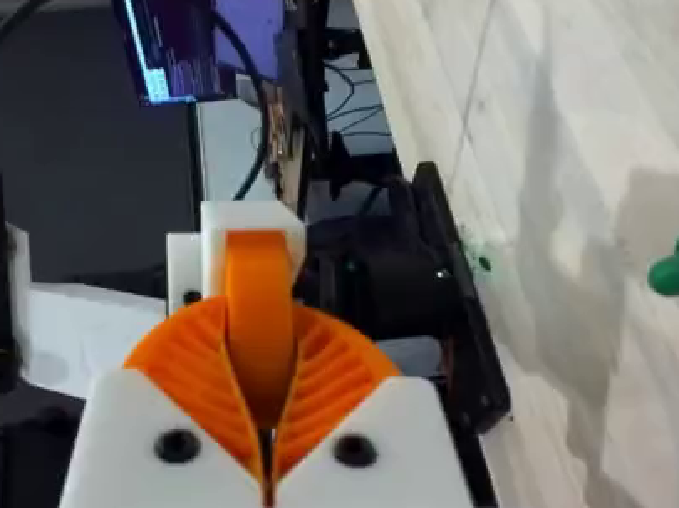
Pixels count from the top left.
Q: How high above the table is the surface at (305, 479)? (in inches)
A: approximately 6.2 inches
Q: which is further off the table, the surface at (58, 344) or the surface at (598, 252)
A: the surface at (58, 344)
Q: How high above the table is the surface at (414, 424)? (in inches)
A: approximately 5.3 inches
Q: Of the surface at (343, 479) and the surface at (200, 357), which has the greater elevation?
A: the surface at (200, 357)
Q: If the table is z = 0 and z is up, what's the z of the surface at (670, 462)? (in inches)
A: approximately 0.0 inches
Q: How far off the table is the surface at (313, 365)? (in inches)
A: approximately 5.9 inches
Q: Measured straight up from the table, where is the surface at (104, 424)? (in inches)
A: approximately 7.6 inches
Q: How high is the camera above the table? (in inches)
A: approximately 6.7 inches
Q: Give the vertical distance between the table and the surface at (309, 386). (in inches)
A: approximately 6.0 inches
